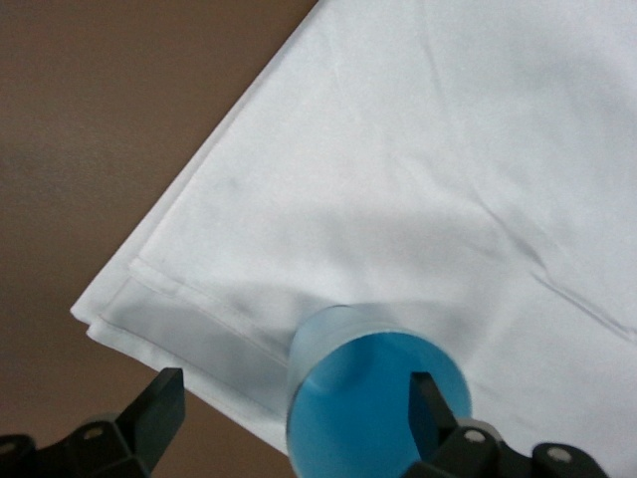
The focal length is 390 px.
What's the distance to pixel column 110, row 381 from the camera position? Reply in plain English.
The distance from the camera to pixel column 110, row 381 is 21.7 centimeters.
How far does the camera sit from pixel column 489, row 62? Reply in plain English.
Seen from the camera, pixel column 489, row 62 lies at a depth of 22.7 centimeters.
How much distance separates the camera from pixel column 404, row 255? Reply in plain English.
From the viewpoint of this photo, pixel column 404, row 255 is 23.2 centimeters away.
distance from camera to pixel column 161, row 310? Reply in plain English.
In camera coordinates, pixel column 161, row 310 has a depth of 20.8 centimeters.
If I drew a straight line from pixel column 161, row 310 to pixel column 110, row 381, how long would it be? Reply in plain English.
The distance of pixel column 161, row 310 from pixel column 110, row 381 is about 5.4 centimeters.
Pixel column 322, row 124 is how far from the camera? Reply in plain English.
Measured from the camera, pixel column 322, row 124 is 21.7 centimeters away.
